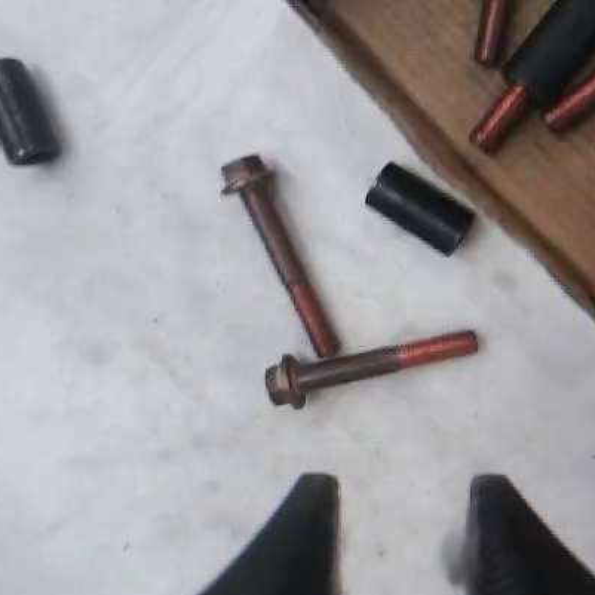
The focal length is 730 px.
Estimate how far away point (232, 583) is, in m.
0.082
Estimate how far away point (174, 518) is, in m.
0.279
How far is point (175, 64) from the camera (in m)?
0.254
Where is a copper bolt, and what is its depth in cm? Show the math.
Position in the image: (247, 177)
Edge pixels: (235, 161), (336, 335)
Size in pixels = √((336 - 235)² + (335 - 161)²) = 201 px
Actual size ≈ 6.8 cm
Distance = focal length · actual size / size in pixels = 730 · 6.8 / 201 = 24.7 cm
